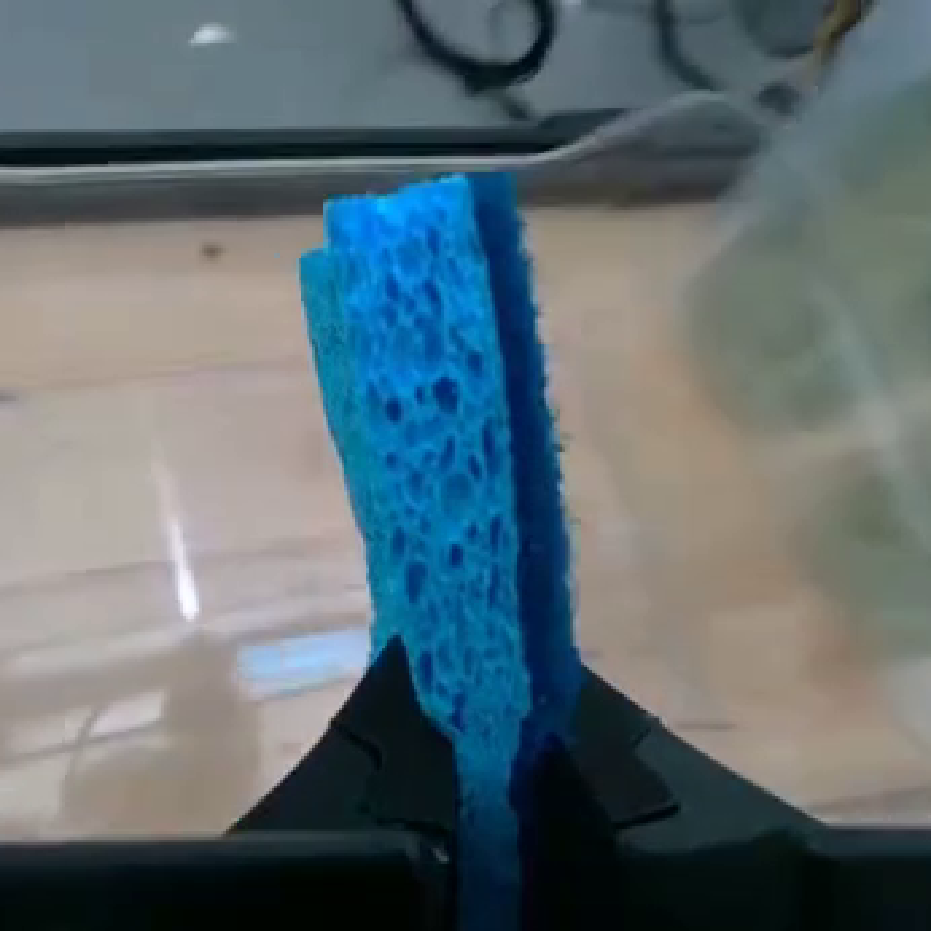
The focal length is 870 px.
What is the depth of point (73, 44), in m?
0.294
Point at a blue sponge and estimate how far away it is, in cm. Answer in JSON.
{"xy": [415, 291], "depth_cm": 7.3}
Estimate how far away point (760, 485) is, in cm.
30.6
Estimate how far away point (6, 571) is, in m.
0.232
